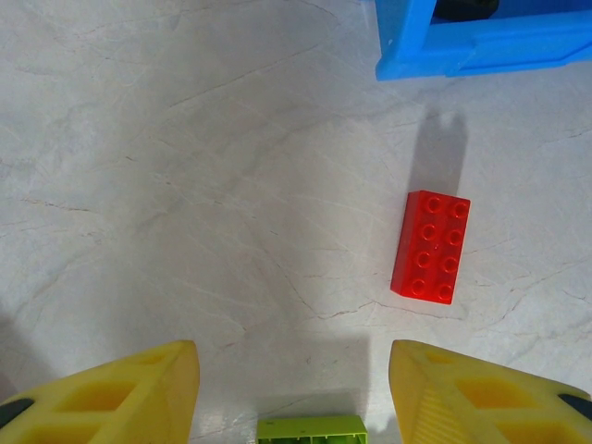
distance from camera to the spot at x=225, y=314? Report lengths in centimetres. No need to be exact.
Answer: It's 22 centimetres away.
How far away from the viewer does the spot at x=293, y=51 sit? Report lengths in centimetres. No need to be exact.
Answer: 23 centimetres from the camera.
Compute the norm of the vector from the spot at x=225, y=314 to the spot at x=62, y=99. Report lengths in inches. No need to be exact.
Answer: Somewhere around 6 inches.
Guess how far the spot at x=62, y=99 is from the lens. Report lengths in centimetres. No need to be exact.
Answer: The camera is 22 centimetres from the spot at x=62, y=99.
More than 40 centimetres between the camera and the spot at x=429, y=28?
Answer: no
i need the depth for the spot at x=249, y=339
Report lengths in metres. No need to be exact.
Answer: About 0.22 metres from the camera.
